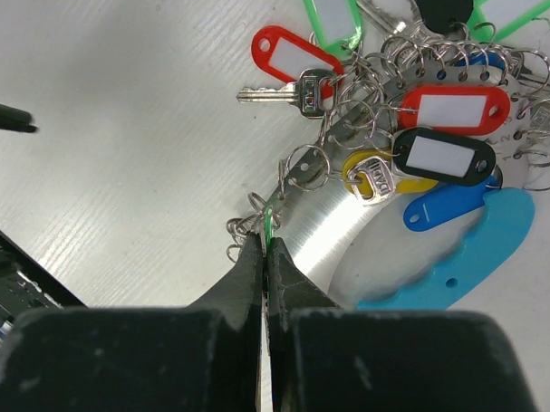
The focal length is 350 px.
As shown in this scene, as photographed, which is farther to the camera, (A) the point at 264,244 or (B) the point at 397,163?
(B) the point at 397,163

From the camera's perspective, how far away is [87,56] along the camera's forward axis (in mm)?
189

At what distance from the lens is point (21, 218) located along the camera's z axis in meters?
0.232

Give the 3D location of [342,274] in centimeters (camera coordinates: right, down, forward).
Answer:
(4.0, 4.1, 21.0)

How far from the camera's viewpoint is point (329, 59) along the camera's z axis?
17.1cm

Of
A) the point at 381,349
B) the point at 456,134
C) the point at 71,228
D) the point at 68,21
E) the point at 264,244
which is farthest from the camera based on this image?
the point at 71,228

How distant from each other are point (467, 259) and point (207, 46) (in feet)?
0.577

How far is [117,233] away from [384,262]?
16.5 cm

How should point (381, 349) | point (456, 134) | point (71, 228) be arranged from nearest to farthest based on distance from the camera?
point (381, 349) < point (456, 134) < point (71, 228)

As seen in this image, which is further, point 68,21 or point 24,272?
point 24,272

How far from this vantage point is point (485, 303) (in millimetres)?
203

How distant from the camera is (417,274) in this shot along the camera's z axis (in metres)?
0.203

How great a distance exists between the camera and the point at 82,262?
236mm

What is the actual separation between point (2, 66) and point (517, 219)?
29.2 cm

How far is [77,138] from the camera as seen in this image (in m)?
0.206

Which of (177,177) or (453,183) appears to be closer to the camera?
(453,183)

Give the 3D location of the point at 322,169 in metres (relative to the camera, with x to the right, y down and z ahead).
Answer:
(0.024, -0.019, 0.182)

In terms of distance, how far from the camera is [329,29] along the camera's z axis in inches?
6.57

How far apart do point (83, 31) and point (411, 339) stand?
0.713 ft

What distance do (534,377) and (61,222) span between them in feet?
1.019

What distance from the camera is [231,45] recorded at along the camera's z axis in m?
0.177

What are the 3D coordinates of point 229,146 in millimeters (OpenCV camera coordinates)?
(-25, -33, 194)
